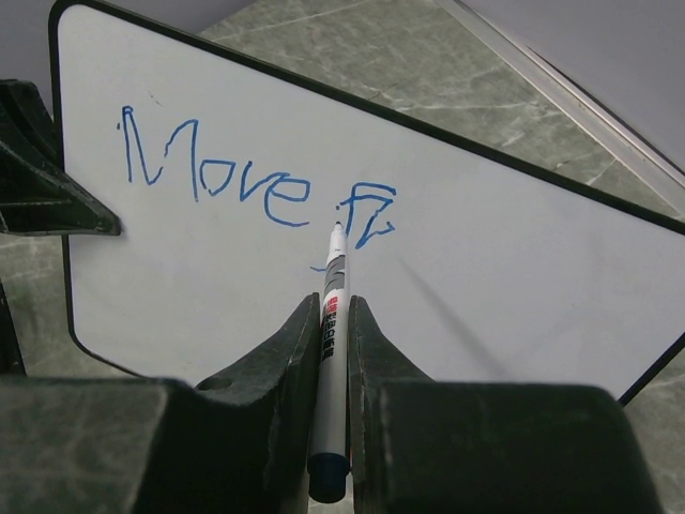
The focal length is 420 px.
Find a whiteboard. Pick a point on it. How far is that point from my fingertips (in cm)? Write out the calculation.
Where the fingertips would meet: pixel (336, 307), depth: about 14.9 cm
Whiteboard: pixel (500, 270), depth: about 25.7 cm
Forward = object depth - fingertip depth = 25.7 - 14.9 = 10.8 cm
Right of the fingertips: about 9.7 cm
Down from the fingertips: about -0.9 cm
Distance = sqrt(forward^2 + right^2 + down^2) = sqrt(10.8^2 + 9.7^2 + (-0.9)^2) = 14.5 cm
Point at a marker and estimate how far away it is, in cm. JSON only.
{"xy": [326, 465], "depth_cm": 9.0}
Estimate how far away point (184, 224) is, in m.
0.297
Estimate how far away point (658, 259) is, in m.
0.235
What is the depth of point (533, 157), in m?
0.489
